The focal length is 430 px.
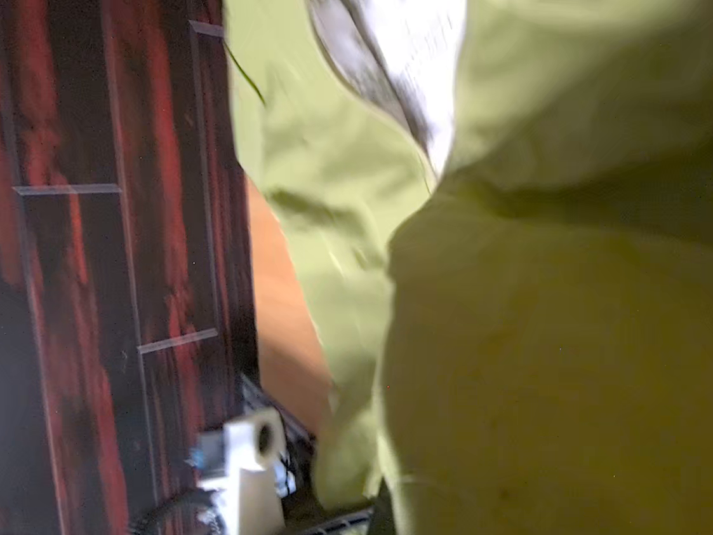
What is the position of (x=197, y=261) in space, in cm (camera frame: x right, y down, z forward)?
(-25.1, -1.2, 72.7)

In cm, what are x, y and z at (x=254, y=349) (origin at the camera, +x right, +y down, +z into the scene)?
(-17.5, 13.3, 80.1)

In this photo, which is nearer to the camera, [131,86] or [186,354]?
[131,86]

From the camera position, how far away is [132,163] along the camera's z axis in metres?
0.656

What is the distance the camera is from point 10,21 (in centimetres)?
56.1

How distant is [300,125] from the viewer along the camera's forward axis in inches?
17.76

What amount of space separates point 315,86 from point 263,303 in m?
0.345

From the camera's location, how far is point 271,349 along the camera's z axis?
66.6cm

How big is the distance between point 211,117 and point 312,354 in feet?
1.316

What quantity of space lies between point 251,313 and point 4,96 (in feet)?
1.416

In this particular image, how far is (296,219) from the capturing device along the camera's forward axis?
44.4 centimetres

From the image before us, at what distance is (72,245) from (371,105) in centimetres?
50.6

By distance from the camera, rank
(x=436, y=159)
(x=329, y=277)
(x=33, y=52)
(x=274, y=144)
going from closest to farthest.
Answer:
(x=436, y=159), (x=329, y=277), (x=274, y=144), (x=33, y=52)

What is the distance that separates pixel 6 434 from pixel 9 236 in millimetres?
241

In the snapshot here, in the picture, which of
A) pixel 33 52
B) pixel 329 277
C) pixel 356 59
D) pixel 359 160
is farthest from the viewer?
pixel 33 52

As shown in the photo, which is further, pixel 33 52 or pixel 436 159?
pixel 33 52

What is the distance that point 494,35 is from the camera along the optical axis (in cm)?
20.3

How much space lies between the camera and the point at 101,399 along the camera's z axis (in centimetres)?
68.2

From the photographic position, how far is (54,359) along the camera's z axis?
64.4cm

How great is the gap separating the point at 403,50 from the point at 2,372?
63.3 cm

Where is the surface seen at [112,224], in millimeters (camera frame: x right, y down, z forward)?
(-344, -61, 654)

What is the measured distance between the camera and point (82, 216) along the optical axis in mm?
635

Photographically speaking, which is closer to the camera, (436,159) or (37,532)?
(436,159)
